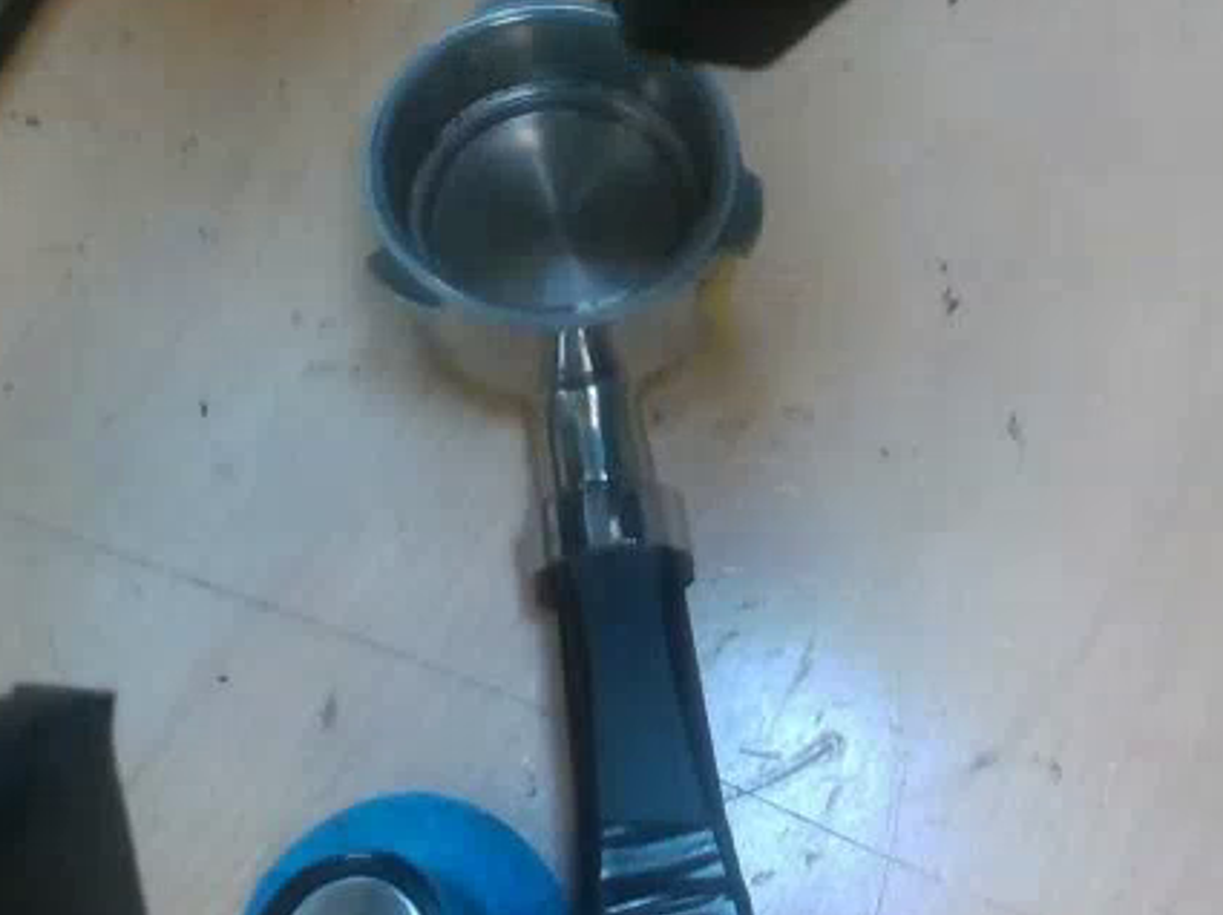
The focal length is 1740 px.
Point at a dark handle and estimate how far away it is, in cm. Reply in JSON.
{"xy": [666, 910], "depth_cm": 25.1}
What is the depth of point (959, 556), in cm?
29.9
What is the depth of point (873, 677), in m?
0.292
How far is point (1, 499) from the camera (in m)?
0.290
